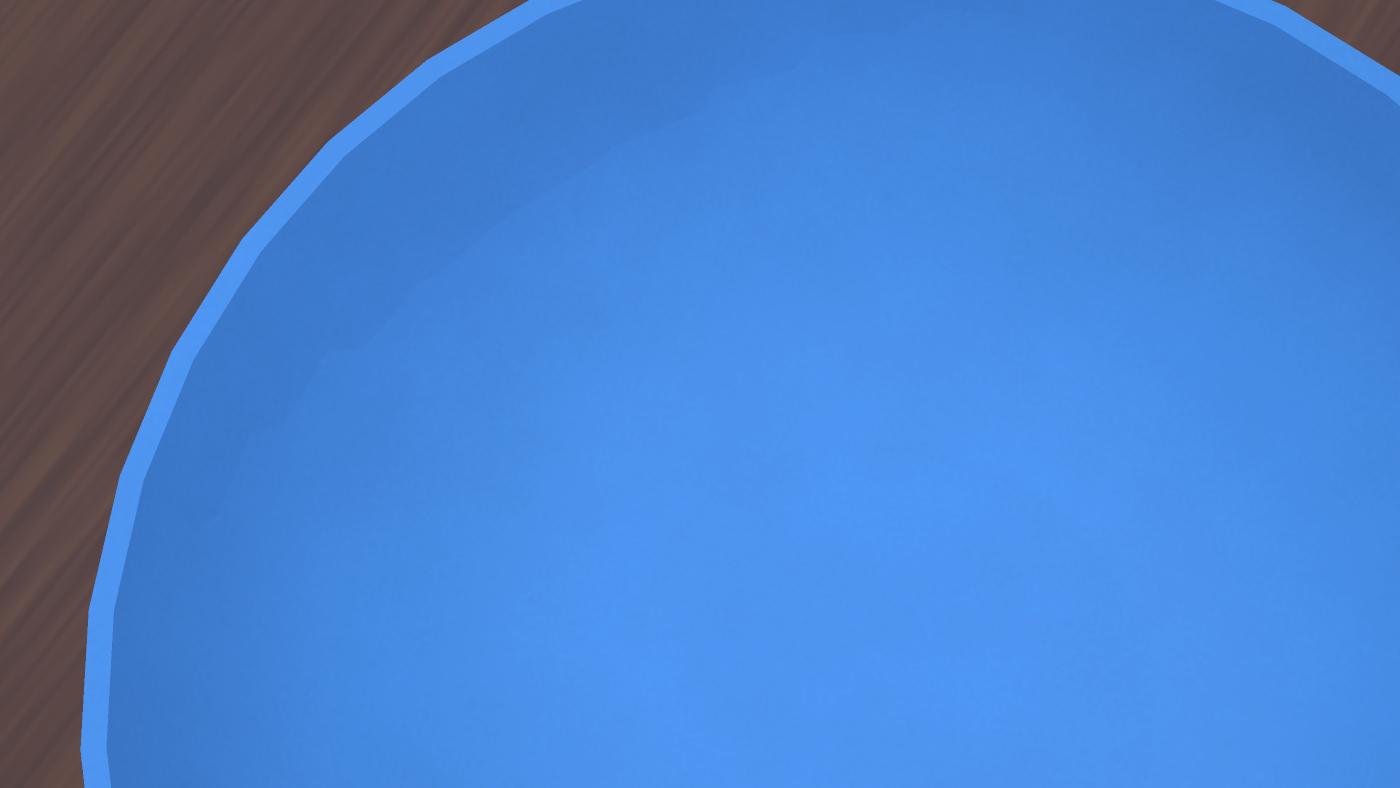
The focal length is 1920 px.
Please report the distance between the lens and pixel 412,62. [millimeters]
304 mm
how far pixel 531,29 from pixel 582,491
[millimeters]
68 mm
How far into the scene is pixel 531,29, counting from the camera, in millimeters?
242 mm
Estimate depth: pixel 87,198. [millimeters]
301 mm
Looking at this photo, what's the depth of pixel 582,491, in millimeters?
274 mm
Distance of pixel 1125,527 from the lens, in millimeters?
269 mm
